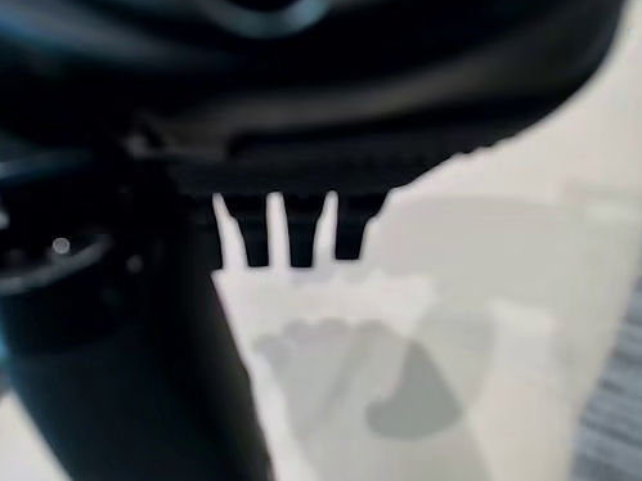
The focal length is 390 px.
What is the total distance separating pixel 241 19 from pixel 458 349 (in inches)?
9.00

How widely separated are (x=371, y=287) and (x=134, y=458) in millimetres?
215

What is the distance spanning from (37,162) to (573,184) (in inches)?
11.47

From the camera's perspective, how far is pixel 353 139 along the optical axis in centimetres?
6.5

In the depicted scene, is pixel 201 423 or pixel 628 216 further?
pixel 628 216

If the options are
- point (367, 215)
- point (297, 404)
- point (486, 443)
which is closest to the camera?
point (367, 215)

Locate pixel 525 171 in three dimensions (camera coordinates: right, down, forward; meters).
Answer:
(0.135, -0.045, 0.271)

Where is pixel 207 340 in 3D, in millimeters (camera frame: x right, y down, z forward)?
(-23, 20, 76)

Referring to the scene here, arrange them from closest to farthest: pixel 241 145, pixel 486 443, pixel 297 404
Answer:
pixel 241 145 < pixel 486 443 < pixel 297 404

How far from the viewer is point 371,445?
0.23m

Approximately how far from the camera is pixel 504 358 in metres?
0.23

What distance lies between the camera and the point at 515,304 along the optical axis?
0.24 m

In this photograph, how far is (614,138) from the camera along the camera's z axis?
0.28 meters

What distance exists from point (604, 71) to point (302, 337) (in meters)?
0.28

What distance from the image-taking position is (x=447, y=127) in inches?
2.58

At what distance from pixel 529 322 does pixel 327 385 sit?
13.0 centimetres

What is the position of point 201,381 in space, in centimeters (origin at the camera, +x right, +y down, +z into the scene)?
(-2.4, 2.8, 7.4)

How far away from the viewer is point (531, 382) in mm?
226

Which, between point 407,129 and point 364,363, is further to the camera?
point 364,363

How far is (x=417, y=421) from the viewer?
0.22 m

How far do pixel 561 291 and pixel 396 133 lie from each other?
8.98 inches

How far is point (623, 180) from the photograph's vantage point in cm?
26.8

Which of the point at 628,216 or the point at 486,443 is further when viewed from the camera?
the point at 628,216
